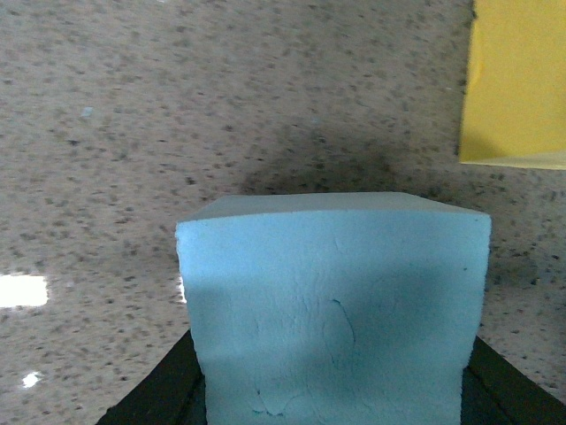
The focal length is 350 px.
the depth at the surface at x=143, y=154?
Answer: From the viewpoint of this photo, the surface at x=143, y=154 is 0.129 meters away.
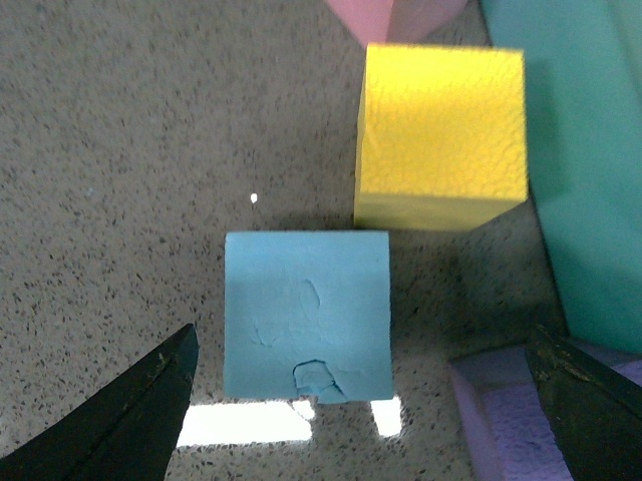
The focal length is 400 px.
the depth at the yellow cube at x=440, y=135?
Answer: From the viewpoint of this photo, the yellow cube at x=440, y=135 is 0.135 meters away.
